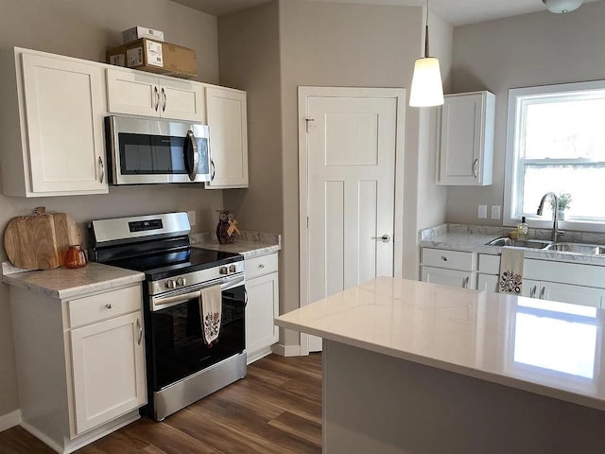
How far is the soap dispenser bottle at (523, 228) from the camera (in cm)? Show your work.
Endpoints: (522, 216), (522, 238)
Actual span ≈ 19.0 cm
Span in pixels = 238 - 216 = 22 px
Focal length ≈ 460 px
Distance from the camera = focal length * actual span / span in pixels = 460 * 19.0 / 22 = 397.3 cm
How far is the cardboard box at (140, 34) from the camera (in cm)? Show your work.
Endpoints: (121, 35), (163, 33)
Actual span ≈ 27.0 cm
Span in pixels = sqrt((163 - 121)^2 + (35 - 33)^2) = 42 px
Distance from the camera = focal length * actual span / span in pixels = 460 * 27.0 / 42 = 295.7 cm
